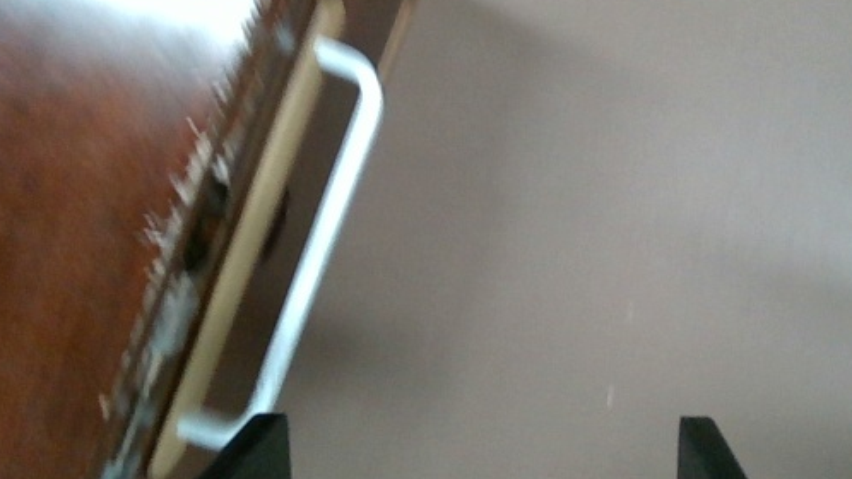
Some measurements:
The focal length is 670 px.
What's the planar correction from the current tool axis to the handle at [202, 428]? 119 millimetres to the left, 37 millimetres down.
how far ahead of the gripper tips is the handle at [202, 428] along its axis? 95 millimetres.
